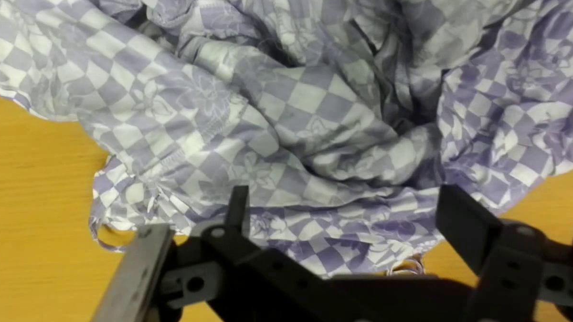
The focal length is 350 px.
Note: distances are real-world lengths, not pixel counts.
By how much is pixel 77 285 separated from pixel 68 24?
25.9 cm

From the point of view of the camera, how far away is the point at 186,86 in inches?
7.41

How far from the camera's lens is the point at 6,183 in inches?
11.19

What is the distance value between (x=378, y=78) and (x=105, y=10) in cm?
15.7

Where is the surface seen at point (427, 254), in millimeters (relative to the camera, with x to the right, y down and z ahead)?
(122, 82, 304)

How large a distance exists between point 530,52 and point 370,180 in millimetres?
112

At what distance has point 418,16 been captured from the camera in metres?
0.16

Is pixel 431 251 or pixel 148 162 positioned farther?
pixel 431 251

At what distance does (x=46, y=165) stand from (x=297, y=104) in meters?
0.22

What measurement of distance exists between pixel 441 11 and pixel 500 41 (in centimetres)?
4.5

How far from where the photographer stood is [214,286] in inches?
4.55

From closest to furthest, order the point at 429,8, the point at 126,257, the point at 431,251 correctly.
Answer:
1. the point at 126,257
2. the point at 429,8
3. the point at 431,251

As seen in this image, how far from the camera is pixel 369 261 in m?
0.23

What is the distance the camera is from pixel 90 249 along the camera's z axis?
1.034 feet

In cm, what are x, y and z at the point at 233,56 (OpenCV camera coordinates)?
(-2.8, -5.6, 18.8)

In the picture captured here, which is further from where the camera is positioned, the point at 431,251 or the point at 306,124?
the point at 431,251

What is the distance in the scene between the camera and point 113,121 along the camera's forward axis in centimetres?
20.0

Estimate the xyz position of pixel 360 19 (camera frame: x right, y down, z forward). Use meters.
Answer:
(0.041, -0.078, 0.195)

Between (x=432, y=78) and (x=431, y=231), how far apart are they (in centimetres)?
8.9

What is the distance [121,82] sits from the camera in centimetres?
19.5

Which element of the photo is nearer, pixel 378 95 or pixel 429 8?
pixel 429 8

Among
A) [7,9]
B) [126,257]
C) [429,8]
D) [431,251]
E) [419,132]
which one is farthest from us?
[431,251]

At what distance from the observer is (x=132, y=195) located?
0.870 ft
